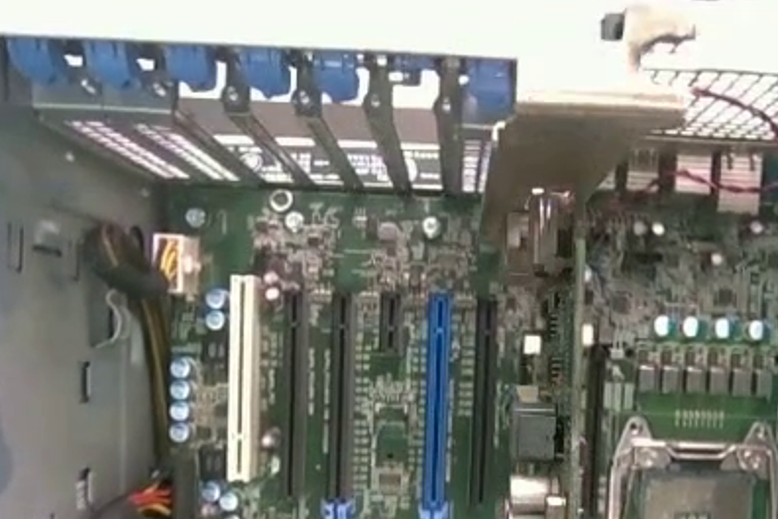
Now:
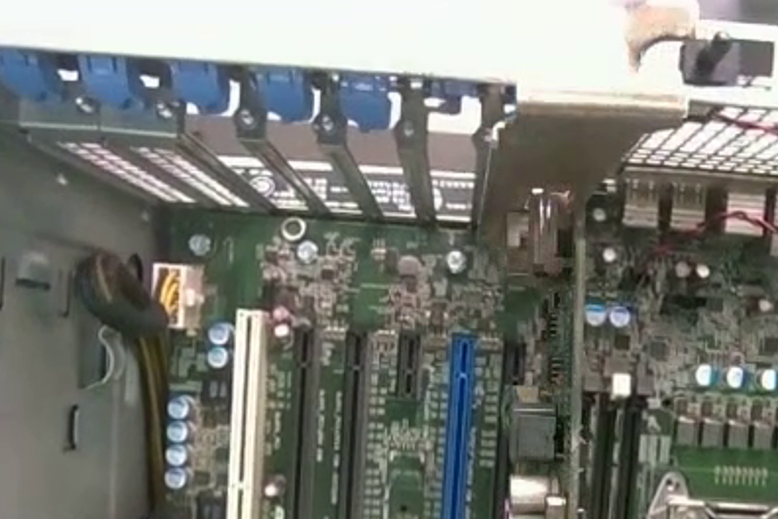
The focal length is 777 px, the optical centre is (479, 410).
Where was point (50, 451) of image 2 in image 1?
[67, 401]
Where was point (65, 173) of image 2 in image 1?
[73, 151]
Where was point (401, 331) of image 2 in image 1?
[383, 292]
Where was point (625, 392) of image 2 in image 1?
[589, 342]
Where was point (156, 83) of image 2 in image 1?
[151, 66]
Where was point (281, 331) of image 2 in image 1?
[272, 294]
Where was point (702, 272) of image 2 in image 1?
[657, 230]
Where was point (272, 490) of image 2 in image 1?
[268, 441]
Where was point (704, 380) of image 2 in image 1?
[662, 330]
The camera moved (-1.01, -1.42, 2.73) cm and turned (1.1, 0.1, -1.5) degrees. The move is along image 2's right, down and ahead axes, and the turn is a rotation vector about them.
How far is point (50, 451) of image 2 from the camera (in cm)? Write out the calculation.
Same point in image 1: (67, 401)
Lens distortion: small
Without the rotation = (67, 401) rotated by (-1.1, -0.1, 1.5) degrees = (66, 405)
Disparity in y = 405 - 451 = -46 px
Pixels from centre = 405 - 410 = -5 px
Depth = (focal length * move down - pixels from centre * move ahead) / disparity = (777 * (-1.42) - (-5) * 2.73) / (-46) = (-1103.34 - (-13.65)) / (-46) = -1089.69 / (-46) = 23.7 cm
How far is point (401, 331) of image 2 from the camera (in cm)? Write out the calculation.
Same point in image 1: (383, 292)
Lens distortion: small
Without the rotation = (383, 292) rotated by (-1.1, -0.1, 1.5) degrees = (385, 305)
Disparity in y = 305 - 331 = -26 px
Pixels from centre = 305 - 410 = -105 px
Depth = (focal length * move down - pixels from centre * move ahead) / disparity = (777 * (-1.42) - (-105) * 2.73) / (-26) = (-1103.34 - (-286.65)) / (-26) = -816.69 / (-26) = 31.4 cm
